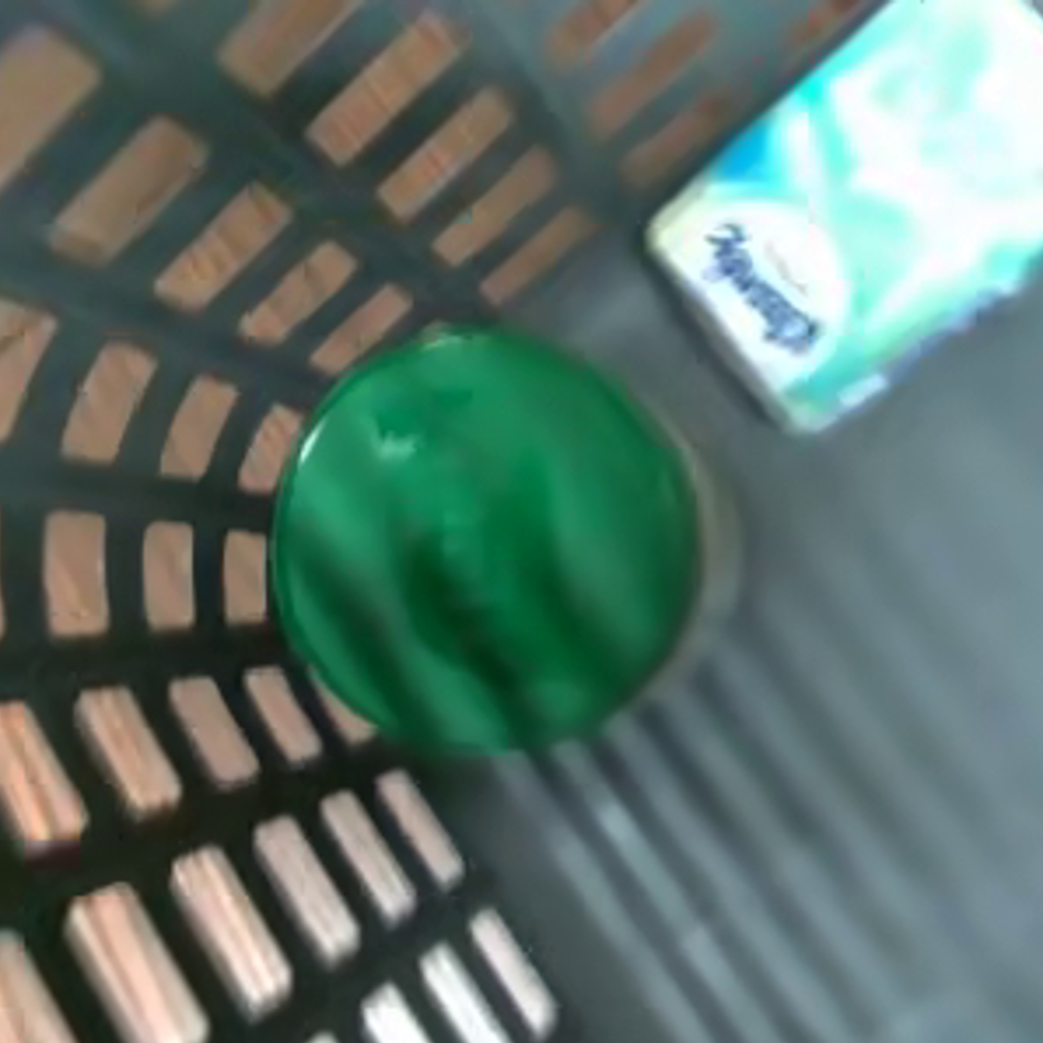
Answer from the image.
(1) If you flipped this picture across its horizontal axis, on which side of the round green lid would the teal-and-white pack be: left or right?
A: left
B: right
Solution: B: right
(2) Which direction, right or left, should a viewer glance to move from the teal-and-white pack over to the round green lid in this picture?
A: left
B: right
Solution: A: left
